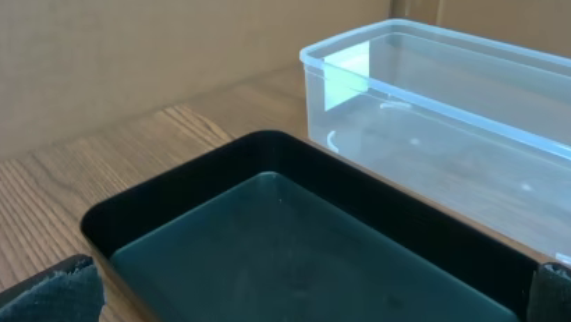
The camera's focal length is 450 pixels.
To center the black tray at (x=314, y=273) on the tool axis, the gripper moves 3 mm to the left and 170 mm down.
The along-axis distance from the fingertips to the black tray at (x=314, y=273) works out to 174 mm.
